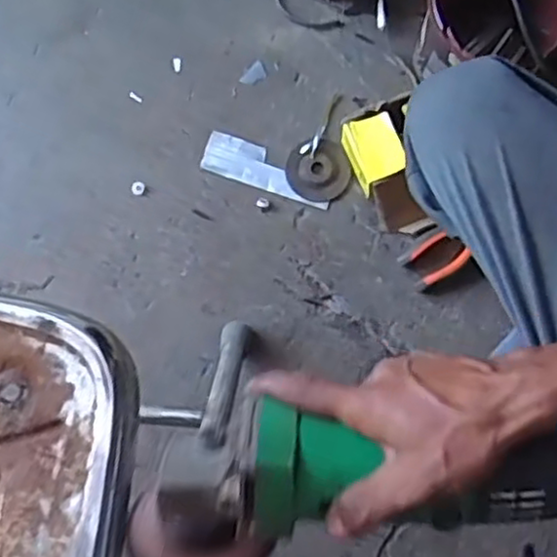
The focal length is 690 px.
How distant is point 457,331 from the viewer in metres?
0.755

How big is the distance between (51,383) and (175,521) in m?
0.142

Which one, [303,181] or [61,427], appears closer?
[61,427]

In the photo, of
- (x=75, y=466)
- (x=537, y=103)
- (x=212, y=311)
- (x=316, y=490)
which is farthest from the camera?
(x=212, y=311)

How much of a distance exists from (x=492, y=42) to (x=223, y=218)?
37.5 centimetres

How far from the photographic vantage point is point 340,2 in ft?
2.628

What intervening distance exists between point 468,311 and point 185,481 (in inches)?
16.62

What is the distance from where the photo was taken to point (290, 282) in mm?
763

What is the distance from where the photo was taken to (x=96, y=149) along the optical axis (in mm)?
784

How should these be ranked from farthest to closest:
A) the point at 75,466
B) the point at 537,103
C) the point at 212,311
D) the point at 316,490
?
the point at 212,311 → the point at 537,103 → the point at 316,490 → the point at 75,466

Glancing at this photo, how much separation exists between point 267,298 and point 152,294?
123 millimetres

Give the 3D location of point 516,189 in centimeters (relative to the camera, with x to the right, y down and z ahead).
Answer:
(18.5, -6.9, 52.0)

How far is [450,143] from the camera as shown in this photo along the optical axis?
54.4 centimetres

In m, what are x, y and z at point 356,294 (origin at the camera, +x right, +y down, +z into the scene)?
(0.086, 0.014, 0.762)

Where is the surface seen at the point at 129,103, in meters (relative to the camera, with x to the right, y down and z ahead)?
(-0.173, -0.205, 0.790)

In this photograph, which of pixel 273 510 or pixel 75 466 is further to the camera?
pixel 273 510

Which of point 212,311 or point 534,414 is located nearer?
point 534,414

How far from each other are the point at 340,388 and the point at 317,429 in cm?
2.8

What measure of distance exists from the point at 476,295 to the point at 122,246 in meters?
0.392

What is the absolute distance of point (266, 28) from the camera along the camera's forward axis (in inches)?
31.44

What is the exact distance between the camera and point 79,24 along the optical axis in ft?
2.602

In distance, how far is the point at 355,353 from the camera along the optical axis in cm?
75.2

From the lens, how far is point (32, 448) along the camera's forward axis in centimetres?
35.1
